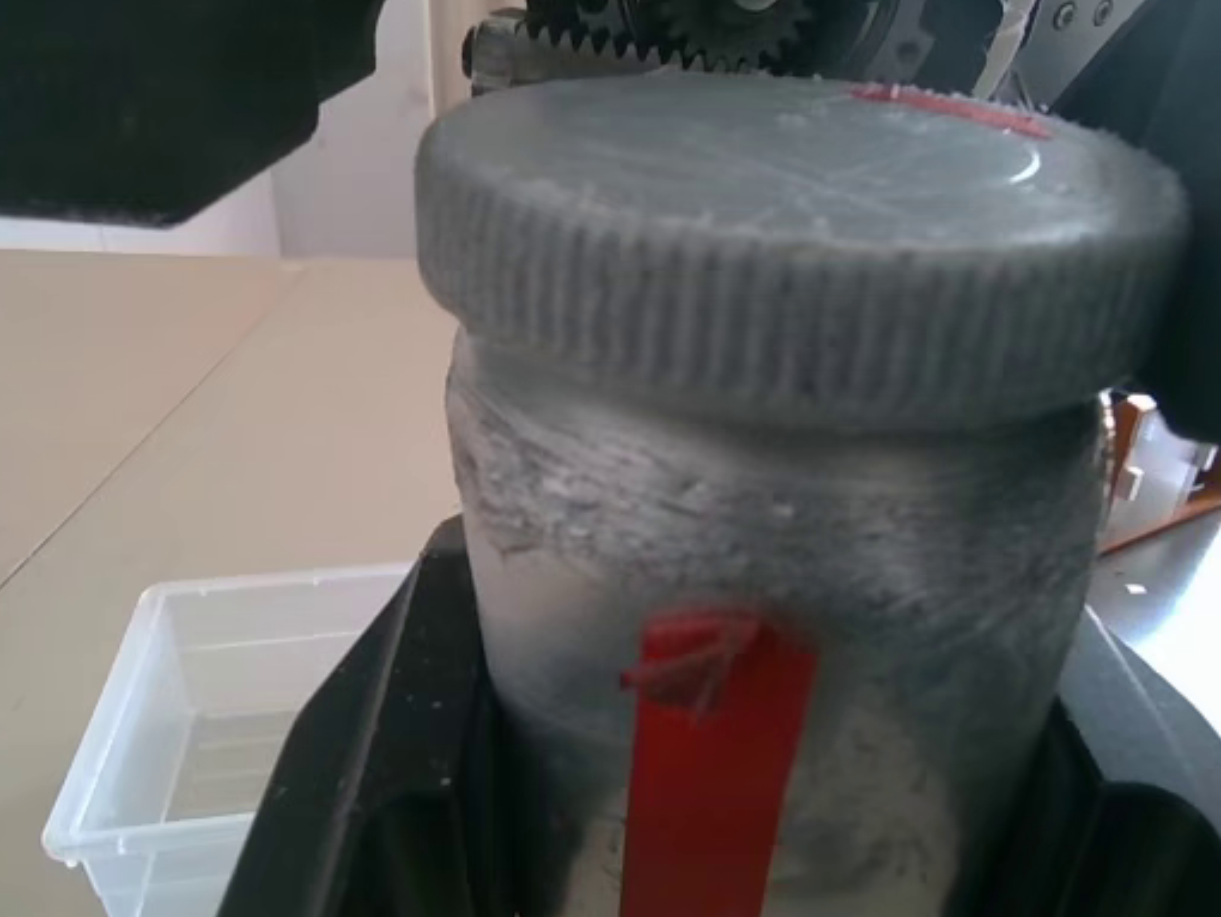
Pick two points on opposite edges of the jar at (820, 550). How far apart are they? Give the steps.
True span ≈ 4.0 cm
Endpoints: (468, 550), (1092, 550)
Span in pixels = 1092 − 468 = 624 px
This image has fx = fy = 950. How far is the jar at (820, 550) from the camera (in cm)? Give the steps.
Distance from the camera = focal length × true span / span in pixels = 950 × 4.0 / 624 = 6.1 cm
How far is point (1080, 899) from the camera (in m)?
0.06
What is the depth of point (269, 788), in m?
0.06
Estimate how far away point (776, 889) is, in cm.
6.3
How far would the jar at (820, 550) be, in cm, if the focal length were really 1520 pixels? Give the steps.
Distance from the camera = focal length × true span / span in pixels = 1520 × 4.0 / 624 = 9.7 cm
